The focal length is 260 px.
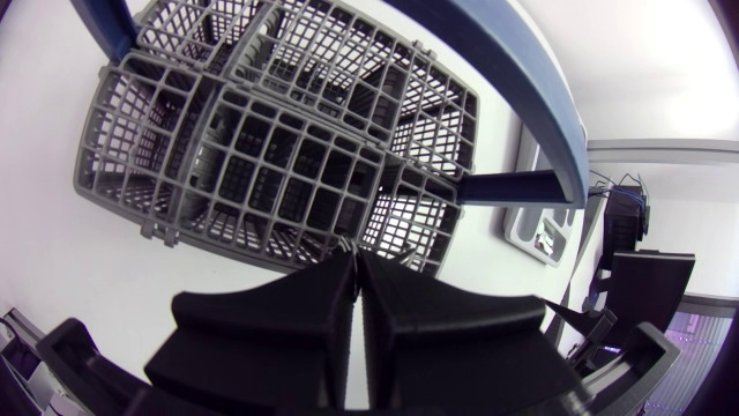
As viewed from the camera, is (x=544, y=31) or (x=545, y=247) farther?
(x=544, y=31)

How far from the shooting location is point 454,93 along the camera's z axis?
169 millimetres

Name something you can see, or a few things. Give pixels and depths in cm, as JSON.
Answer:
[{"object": "blue handle", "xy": [543, 94], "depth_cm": 3.9}]

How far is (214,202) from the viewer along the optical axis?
102 mm

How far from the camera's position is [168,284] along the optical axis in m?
0.184

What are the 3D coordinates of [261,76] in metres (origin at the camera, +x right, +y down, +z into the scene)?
(-0.044, -0.051, 0.106)

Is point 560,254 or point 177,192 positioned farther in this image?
point 560,254

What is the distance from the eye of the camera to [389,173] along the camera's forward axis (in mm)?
145

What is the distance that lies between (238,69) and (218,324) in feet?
0.352

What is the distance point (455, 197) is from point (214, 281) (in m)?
0.215

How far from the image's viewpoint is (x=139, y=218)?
0.086 m

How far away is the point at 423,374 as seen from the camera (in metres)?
0.034

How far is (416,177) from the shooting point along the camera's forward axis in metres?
0.148

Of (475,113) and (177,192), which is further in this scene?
(475,113)

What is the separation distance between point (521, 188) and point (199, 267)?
252 mm

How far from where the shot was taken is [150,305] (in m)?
0.173

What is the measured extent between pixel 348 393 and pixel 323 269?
11.98 inches

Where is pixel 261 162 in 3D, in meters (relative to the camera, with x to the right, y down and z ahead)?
(-0.043, -0.012, 0.111)
